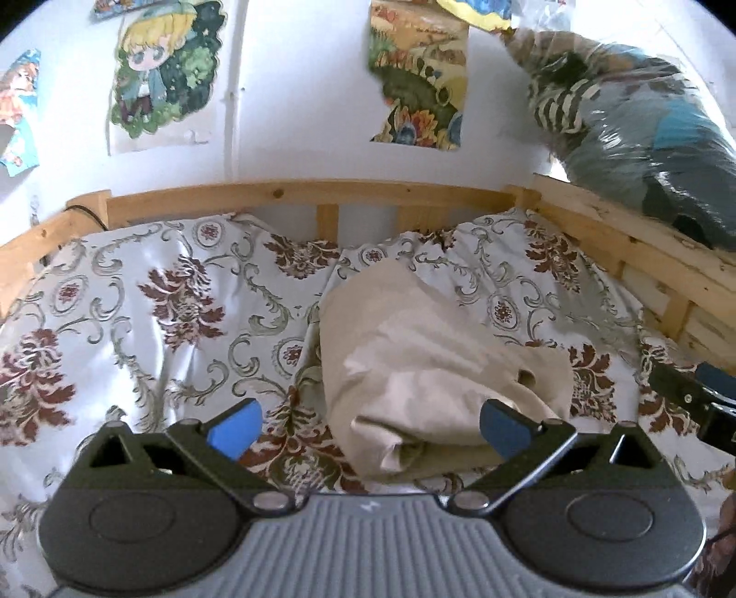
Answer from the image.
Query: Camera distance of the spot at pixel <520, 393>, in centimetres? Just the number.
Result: 31.2
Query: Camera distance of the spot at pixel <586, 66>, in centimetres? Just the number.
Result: 44.7
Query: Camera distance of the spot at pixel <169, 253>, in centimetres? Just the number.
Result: 47.3
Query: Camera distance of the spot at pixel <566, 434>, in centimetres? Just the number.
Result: 8.0
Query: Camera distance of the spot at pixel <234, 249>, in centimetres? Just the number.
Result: 57.0
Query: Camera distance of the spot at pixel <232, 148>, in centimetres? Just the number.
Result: 62.3
